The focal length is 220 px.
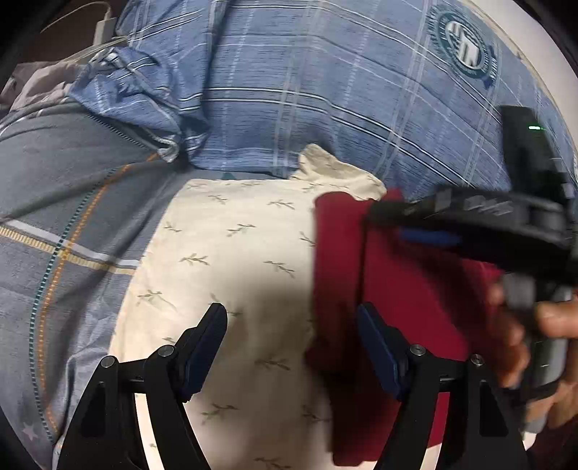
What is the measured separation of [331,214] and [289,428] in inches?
6.72

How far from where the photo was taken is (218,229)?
201 mm

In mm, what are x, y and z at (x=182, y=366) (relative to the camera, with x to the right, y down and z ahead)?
(-39, 43, 65)

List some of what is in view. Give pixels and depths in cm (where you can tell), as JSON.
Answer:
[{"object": "grey-blue striped cover", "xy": [65, 224]}, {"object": "blue plaid bedcover", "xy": [325, 90], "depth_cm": 22.4}]

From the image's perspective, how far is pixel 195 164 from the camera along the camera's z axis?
0.277 meters

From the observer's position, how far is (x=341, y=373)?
0.436 feet

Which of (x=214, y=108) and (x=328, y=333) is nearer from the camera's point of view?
(x=328, y=333)

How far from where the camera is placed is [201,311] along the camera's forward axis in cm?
15.1

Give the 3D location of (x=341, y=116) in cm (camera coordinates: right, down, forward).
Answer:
(6.4, -16.5, 24.3)

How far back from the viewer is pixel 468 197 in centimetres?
8.6

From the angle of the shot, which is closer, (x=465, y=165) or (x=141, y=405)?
(x=141, y=405)

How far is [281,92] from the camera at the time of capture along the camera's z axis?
22.8 centimetres

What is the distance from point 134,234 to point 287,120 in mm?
221

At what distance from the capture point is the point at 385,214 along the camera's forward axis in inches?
6.00

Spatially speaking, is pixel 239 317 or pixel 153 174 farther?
pixel 153 174

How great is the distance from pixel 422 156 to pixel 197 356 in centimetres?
34.2

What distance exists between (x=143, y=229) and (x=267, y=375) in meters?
0.189

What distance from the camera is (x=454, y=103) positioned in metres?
0.216
